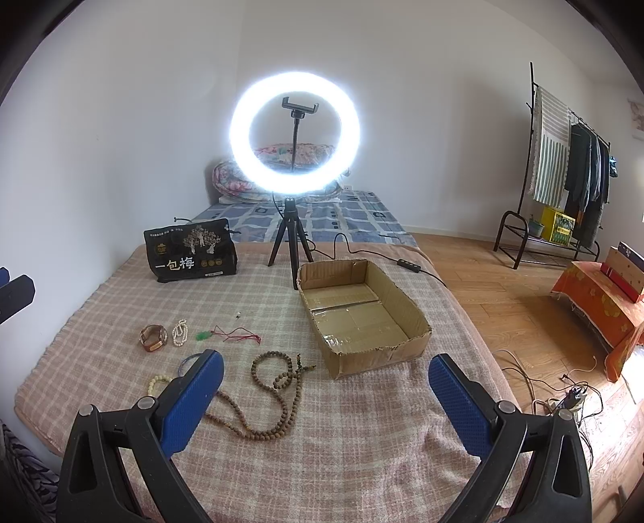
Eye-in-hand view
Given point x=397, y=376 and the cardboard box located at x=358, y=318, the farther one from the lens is the cardboard box located at x=358, y=318.
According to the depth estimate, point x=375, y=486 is 20.4 cm from the camera.
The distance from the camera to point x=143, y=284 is 53.6 cm.
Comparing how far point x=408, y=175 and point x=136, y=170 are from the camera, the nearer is point x=136, y=170.
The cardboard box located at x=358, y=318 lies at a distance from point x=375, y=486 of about 30.7 cm.
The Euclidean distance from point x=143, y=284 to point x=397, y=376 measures 64.2 cm.
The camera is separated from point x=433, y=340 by 42.0 cm.
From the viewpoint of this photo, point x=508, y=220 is 163.2 cm away.
